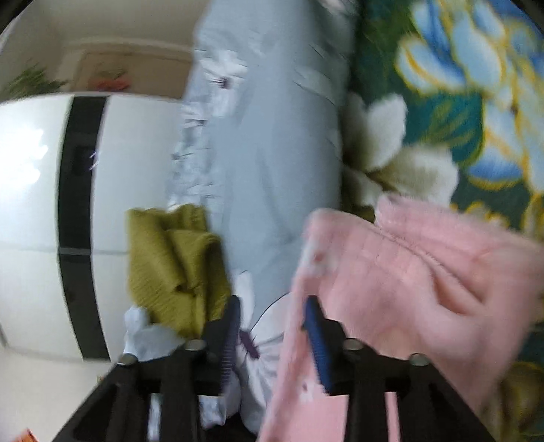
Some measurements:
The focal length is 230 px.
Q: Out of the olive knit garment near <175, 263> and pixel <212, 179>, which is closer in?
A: the olive knit garment near <175, 263>
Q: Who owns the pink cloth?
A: The photo can't tell me who owns it.
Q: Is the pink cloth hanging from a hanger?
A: No, it's lying down.
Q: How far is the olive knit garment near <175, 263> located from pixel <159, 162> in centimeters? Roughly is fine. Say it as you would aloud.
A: one hundred thirty-one centimetres
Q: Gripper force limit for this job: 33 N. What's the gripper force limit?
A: 33 N
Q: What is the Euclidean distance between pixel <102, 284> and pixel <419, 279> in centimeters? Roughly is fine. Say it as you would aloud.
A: one hundred eighty centimetres
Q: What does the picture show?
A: A black gripper is over a pink cloth lying on floral fabric, with an olive cloth and a shiny white object with a dark band to the left.
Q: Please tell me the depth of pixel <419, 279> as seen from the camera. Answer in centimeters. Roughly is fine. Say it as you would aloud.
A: eleven centimetres
